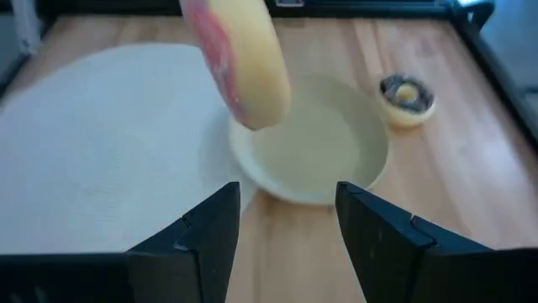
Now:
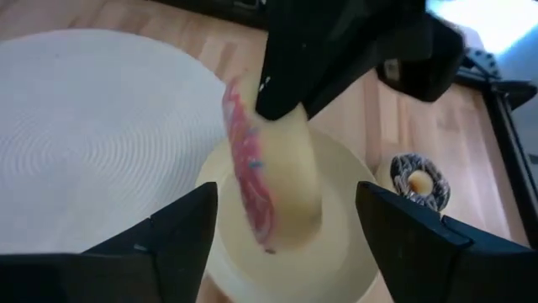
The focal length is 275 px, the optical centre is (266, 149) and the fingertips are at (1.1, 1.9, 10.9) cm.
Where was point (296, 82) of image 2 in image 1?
out of view
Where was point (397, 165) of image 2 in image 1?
[384, 83]
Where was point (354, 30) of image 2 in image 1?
out of view
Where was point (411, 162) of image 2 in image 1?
[396, 78]
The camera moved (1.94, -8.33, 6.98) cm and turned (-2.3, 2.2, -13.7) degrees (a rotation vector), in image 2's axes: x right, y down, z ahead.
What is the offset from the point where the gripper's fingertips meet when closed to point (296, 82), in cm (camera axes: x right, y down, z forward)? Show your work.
Same point in image 1: out of view, so can't triangulate
Estimated depth ≈ 10.1 cm
Right of the camera = (x − centre x) × depth / focal length = (296 − 266) × 10.1 / 275 = 1.1 cm
Down from the camera = (y − centre y) × depth / focal length = (82 − 149) × 10.1 / 275 = -2.5 cm
Offset = (right, down, depth) − fingertips = (1.1, -2.5, 10.1) − (1.1, 1.9, 10.9) = (0.0, -4.4, -0.8) cm
Between the fingers? no
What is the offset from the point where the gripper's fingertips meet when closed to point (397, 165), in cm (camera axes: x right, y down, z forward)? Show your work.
Same point in image 1: (384, 83)
Lens distortion: small
With the camera's turn undone = (384, 83) rotated by (2.3, -2.2, 13.7) degrees = (386, 101)
Disparity in y = 101 − 165 = -64 px
Pixels from centre = 101 − 149 = -48 px
Depth = (focal length × move down − pixels from centre × move ahead) / disparity = (275 × (-8.33) − (-48) × 6.98) / (-64) = (-2290.75 − (-335.04)) / (-64) = -1955.71 / (-64) = 30.6 cm
Right of the camera = (x − centre x) × depth / focal length = (397 − 266) × 30.6 / 275 = 14.6 cm
Down from the camera = (y − centre y) × depth / focal length = (165 − 149) × 30.6 / 275 = 1.8 cm
Offset = (right, down, depth) − fingertips = (14.6, 1.8, 30.6) − (1.1, 1.9, 10.9) = (13.5, -0.1, 19.7) cm
Between the fingers? no
